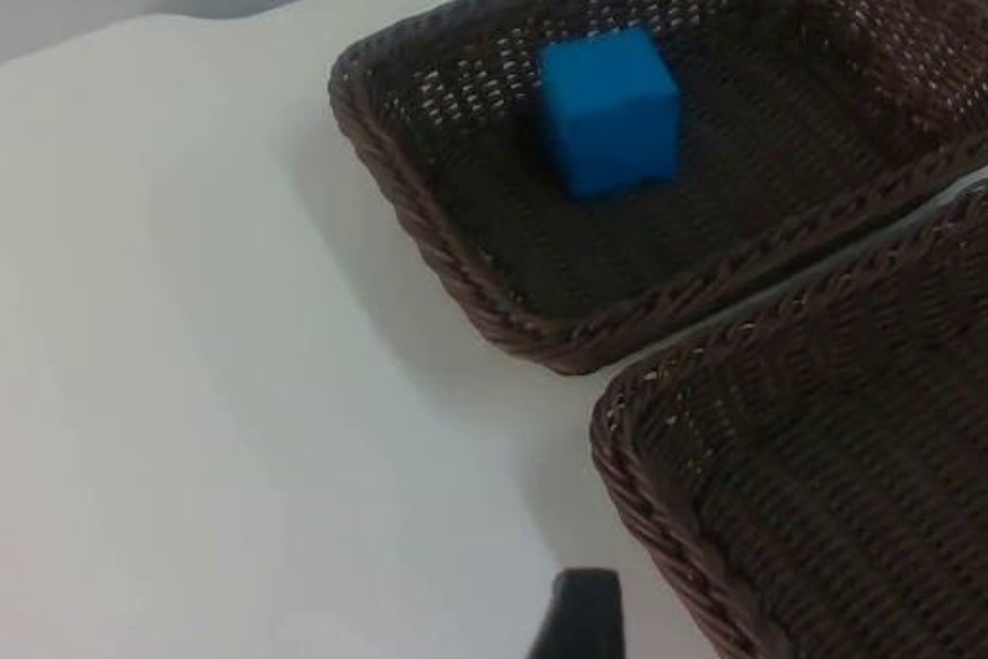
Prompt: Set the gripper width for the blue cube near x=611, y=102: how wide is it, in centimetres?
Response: 6.1 cm

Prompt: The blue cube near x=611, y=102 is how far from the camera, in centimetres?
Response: 50.4 cm

